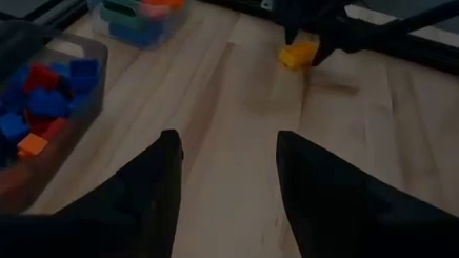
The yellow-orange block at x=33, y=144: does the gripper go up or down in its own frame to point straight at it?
down

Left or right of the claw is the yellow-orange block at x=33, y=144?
left

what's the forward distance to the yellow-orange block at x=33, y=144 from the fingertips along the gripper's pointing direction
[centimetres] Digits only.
19.4

